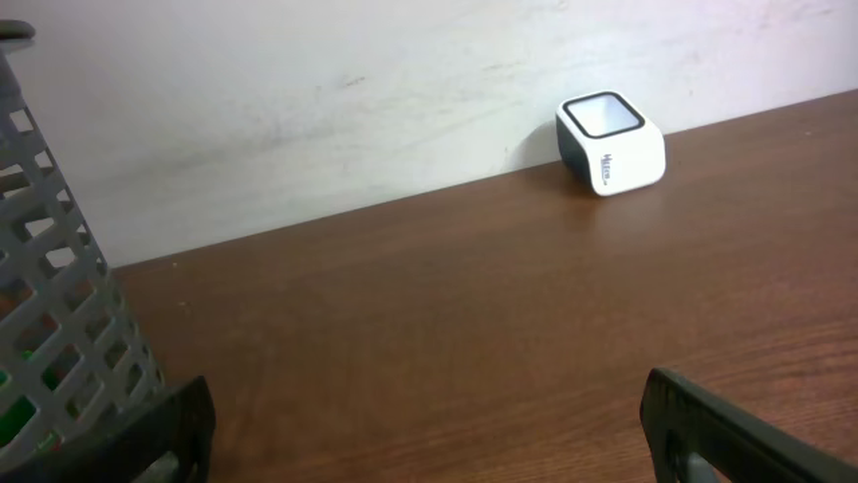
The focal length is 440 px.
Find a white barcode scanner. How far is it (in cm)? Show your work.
Pixel: (609, 138)
Opposite edges: (562, 154), (658, 130)
Apparent size = √((658 - 562)² + (154 - 130)²) = 99 px
Actual size ≈ 11.6 cm
Depth = focal length × actual size / apparent size = 440 × 11.6 / 99 = 51.6 cm
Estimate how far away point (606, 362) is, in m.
0.31
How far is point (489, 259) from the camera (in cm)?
45.1
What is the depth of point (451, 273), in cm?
44.7
